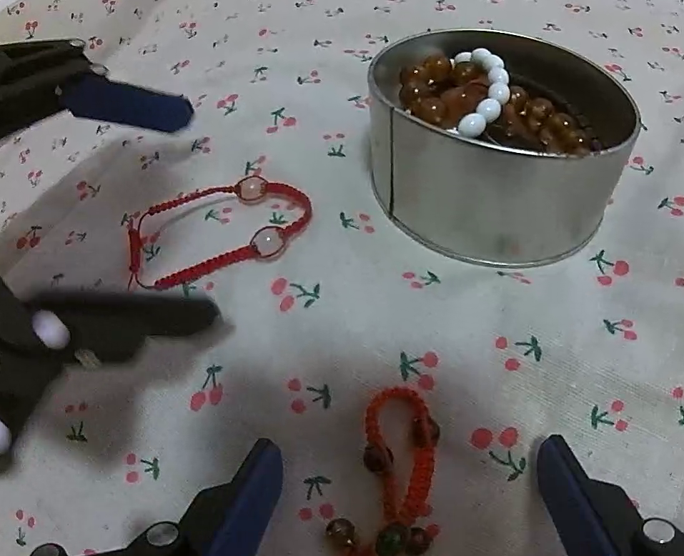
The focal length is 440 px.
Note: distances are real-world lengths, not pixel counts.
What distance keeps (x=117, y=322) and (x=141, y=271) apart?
0.07 metres

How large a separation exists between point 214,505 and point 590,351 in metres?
0.11

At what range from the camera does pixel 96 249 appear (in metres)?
0.18

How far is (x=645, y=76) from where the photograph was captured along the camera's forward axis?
200 mm

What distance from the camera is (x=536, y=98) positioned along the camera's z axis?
15.6 cm

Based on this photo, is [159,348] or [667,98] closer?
[159,348]

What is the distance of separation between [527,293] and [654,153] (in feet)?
0.38

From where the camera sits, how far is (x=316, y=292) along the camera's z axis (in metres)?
0.14

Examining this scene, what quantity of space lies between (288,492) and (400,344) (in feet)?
0.17

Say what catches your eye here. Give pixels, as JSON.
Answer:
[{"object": "white bead bracelet", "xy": [483, 93]}]

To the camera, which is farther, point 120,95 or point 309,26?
point 309,26

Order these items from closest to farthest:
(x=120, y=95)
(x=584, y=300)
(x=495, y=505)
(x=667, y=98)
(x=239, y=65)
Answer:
(x=495, y=505) → (x=584, y=300) → (x=120, y=95) → (x=667, y=98) → (x=239, y=65)

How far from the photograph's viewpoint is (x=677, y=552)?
0.05 metres

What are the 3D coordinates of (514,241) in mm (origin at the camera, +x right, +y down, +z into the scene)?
(56, -13, 135)

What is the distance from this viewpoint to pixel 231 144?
19.5 cm

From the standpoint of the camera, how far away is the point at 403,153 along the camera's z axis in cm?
13.5

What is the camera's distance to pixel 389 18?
0.25 metres

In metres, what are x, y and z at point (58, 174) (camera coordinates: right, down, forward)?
(-0.179, -0.070, 0.229)
